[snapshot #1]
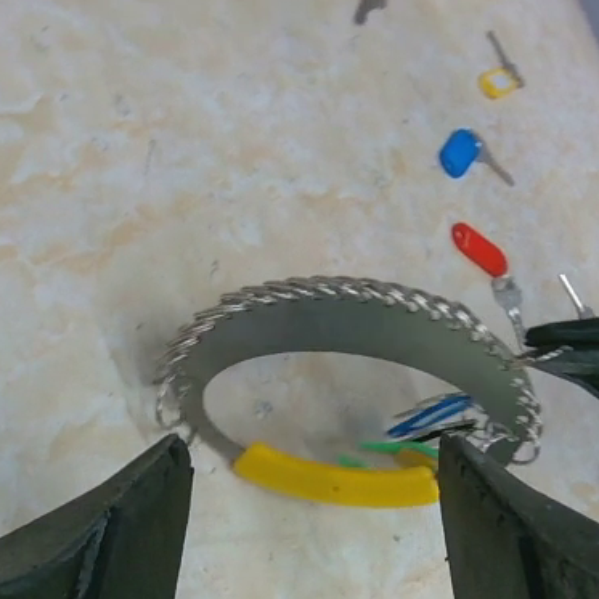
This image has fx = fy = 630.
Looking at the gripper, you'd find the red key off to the right in this shot.
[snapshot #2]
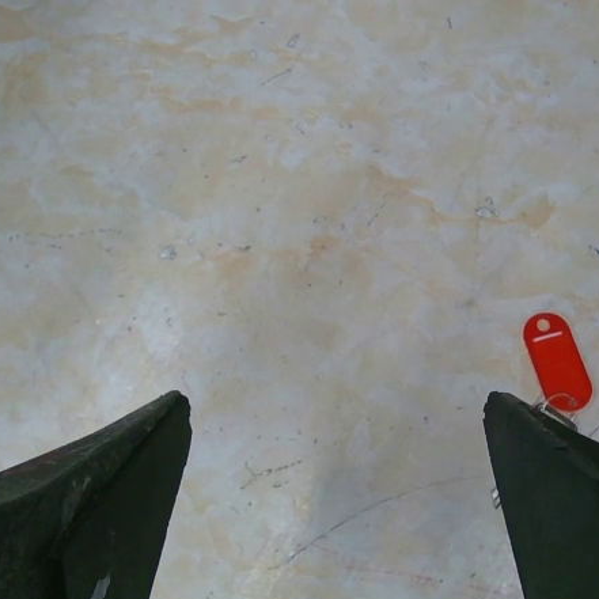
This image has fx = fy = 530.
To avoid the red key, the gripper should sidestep left.
